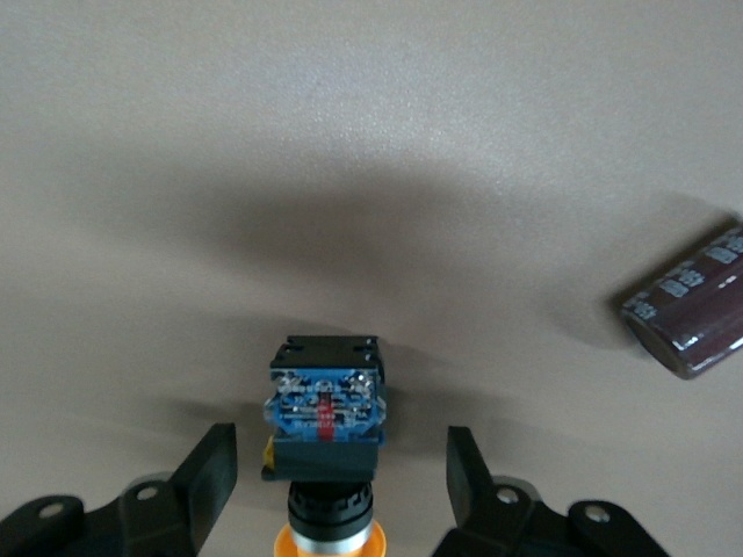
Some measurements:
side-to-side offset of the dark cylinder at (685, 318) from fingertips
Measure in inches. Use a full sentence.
In the left-right direction, the dark cylinder at (685, 318) is displaced from the claw by 4 in to the right.
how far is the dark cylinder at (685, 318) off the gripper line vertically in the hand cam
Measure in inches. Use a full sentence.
Measured in the wrist cam image, the dark cylinder at (685, 318)'s vertical distance from the end effector's aim line is 2 in up.
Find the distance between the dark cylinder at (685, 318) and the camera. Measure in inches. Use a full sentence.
The depth of the dark cylinder at (685, 318) is 5 in.
